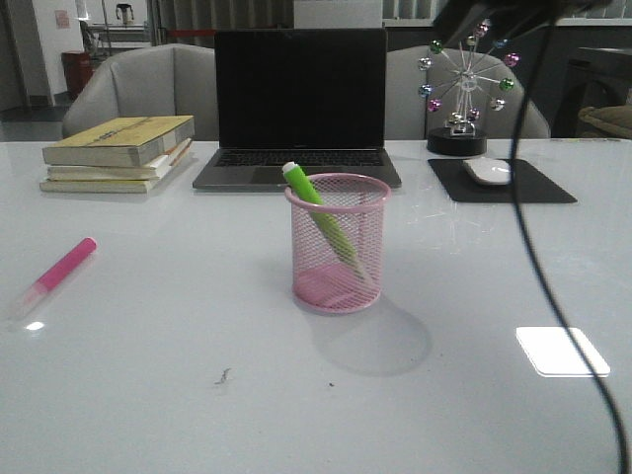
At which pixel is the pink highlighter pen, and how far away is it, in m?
(62, 268), 0.462 m
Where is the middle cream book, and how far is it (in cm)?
(153, 168), 69.7 cm
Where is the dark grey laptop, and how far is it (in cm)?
(290, 103), 87.1 cm
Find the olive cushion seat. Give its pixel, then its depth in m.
(606, 121), 1.583 m
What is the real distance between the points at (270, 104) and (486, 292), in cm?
56.8
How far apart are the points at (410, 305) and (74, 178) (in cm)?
52.9
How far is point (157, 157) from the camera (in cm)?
72.0
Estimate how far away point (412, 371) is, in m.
0.348
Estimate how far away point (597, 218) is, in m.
0.594
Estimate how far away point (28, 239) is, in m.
0.553
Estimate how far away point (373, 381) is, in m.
0.340
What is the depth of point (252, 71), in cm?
86.1
